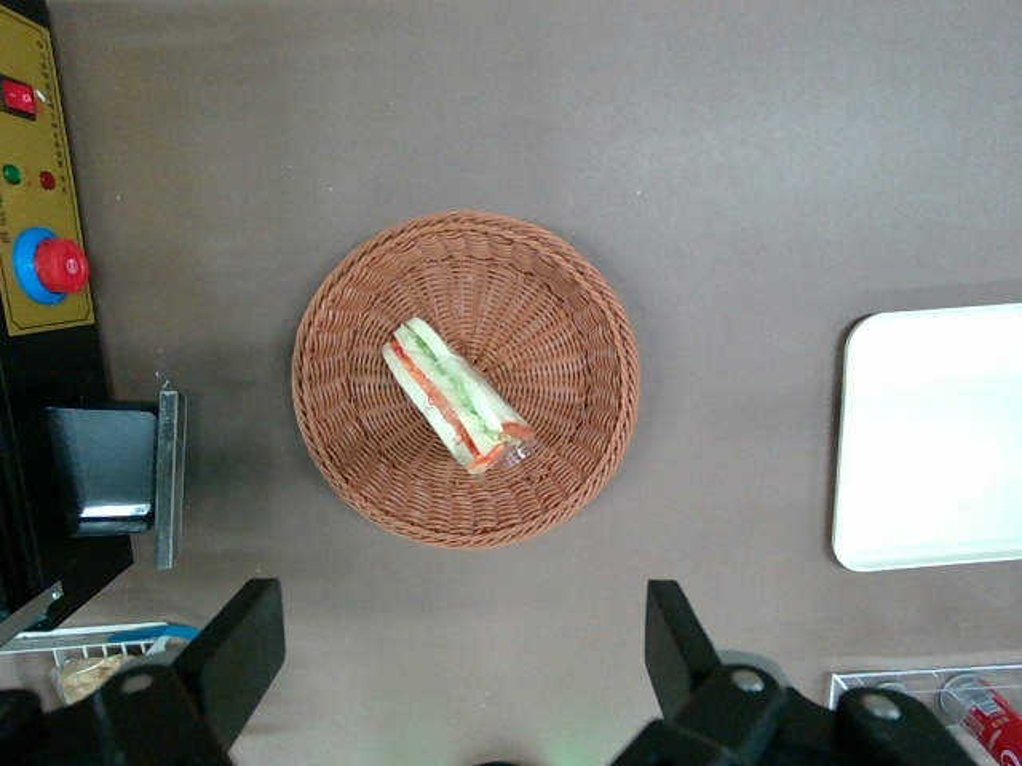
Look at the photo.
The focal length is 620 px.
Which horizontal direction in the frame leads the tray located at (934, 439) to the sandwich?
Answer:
Left
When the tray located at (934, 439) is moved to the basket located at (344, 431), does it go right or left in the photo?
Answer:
Left
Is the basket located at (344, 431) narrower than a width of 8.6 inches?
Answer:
No
